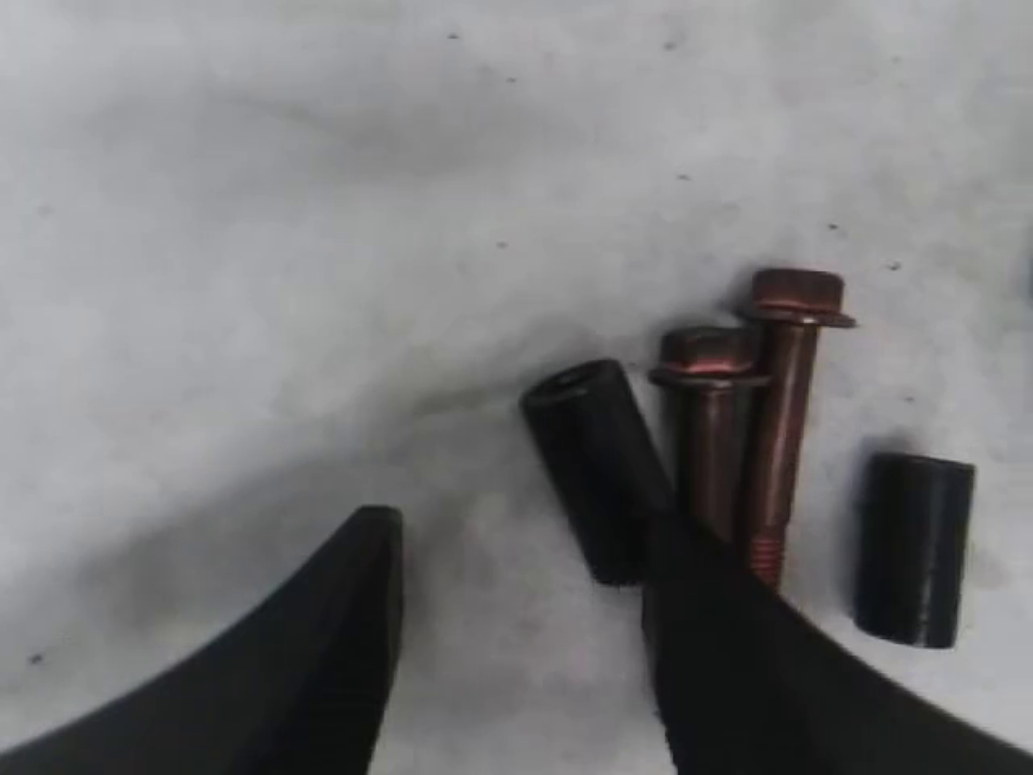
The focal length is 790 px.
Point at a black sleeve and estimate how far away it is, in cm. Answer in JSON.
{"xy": [598, 469], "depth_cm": 12.7}
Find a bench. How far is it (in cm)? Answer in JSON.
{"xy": [244, 194], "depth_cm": 12.3}
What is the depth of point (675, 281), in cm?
14.6
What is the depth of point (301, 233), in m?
0.126
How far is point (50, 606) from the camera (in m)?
0.116
